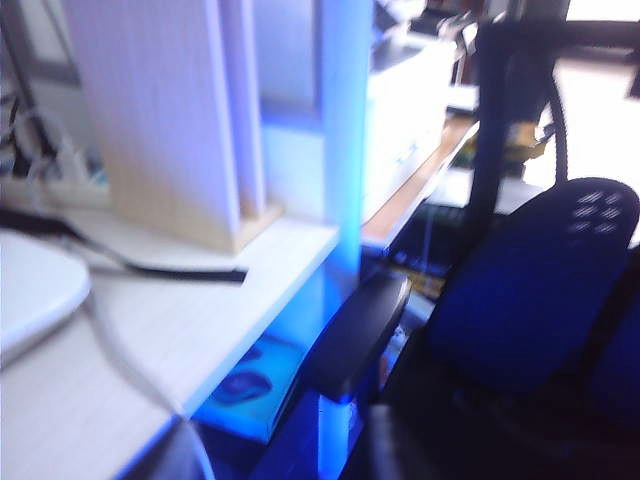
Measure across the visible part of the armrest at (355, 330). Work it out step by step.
Real size: about 8.1 cm
Edges: (333, 316), (383, 348)
Apparent size = sqrt((383 - 333)^2 + (348 - 316)^2) = 59 px
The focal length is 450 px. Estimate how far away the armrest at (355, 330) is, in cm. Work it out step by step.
Distance from the camera = focal length * real size / apparent size = 450 * 8.1 / 59 = 61.8 cm
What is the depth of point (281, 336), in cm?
83.2
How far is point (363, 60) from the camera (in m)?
0.514
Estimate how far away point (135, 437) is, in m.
0.363
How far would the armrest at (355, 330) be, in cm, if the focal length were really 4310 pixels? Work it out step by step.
Distance from the camera = focal length * real size / apparent size = 4310 * 8.1 / 59 = 591.7 cm
